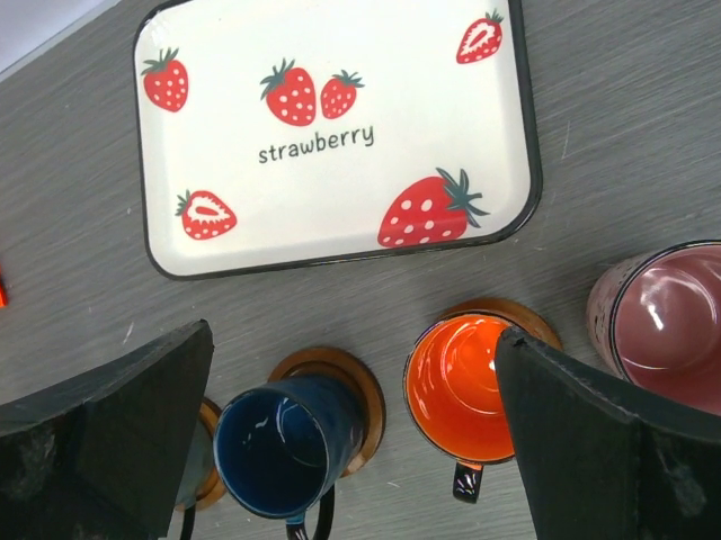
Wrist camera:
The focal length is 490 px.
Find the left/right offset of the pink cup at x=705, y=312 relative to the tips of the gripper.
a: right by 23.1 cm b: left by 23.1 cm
a
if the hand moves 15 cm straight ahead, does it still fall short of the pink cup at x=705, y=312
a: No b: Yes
a
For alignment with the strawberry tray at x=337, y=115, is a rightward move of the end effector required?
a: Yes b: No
b
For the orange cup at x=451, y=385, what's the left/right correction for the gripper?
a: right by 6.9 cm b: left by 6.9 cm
a
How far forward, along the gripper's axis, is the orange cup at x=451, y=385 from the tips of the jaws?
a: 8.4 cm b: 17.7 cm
a
